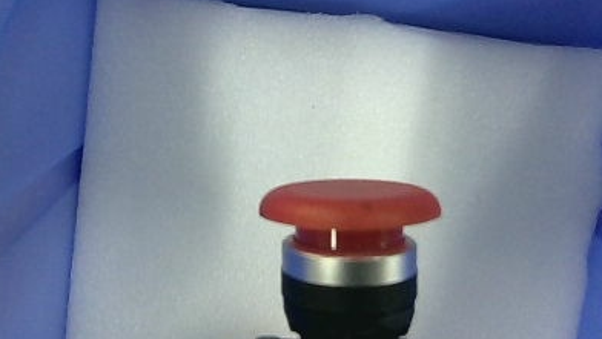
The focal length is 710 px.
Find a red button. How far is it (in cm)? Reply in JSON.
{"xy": [341, 217], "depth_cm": 15.1}
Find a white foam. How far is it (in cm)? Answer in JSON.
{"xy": [218, 102], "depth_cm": 22.6}
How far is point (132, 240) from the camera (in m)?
0.231
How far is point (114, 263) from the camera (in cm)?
23.2
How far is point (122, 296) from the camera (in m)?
0.234
